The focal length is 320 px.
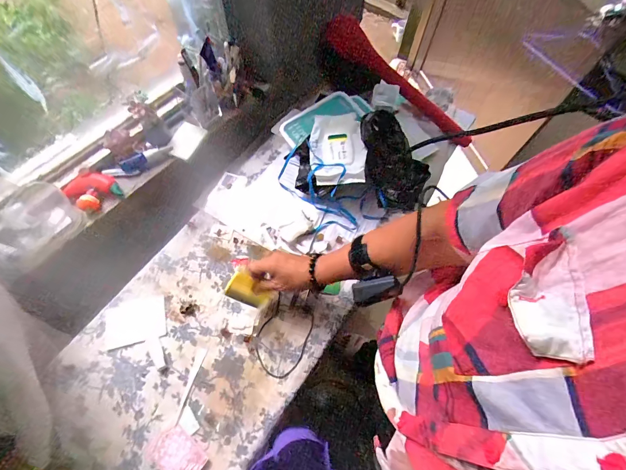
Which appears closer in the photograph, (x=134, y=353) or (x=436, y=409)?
(x=436, y=409)

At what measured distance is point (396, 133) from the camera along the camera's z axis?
0.692 meters

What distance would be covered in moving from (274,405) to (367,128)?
22.21 inches

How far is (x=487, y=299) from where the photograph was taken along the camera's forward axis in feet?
0.826

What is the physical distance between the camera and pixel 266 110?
831 mm

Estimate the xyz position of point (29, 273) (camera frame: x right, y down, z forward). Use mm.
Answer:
(-539, 74, 607)

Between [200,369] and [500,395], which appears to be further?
[200,369]

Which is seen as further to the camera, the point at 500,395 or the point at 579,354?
the point at 500,395

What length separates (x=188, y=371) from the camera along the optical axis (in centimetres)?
57.6

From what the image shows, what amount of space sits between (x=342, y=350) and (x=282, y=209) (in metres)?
0.325

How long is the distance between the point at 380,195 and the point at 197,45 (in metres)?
0.538

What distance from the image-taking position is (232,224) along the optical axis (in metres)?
0.709

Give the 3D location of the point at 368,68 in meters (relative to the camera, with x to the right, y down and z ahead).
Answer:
(0.128, -0.385, 0.741)

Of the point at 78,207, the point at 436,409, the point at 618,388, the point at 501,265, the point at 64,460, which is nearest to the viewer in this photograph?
the point at 618,388

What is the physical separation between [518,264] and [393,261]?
0.229 meters

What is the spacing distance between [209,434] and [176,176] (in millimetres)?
517

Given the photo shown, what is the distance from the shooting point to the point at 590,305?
0.614 feet

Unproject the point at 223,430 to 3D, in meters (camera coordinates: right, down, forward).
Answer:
(-0.150, 0.327, 0.537)

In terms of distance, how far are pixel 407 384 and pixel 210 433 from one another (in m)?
0.361

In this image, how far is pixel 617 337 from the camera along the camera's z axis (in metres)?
0.167

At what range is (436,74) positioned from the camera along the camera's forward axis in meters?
2.222

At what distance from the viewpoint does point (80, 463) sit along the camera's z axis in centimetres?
51.5

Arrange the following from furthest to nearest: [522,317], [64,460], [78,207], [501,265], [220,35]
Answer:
[220,35] > [78,207] > [64,460] > [501,265] > [522,317]
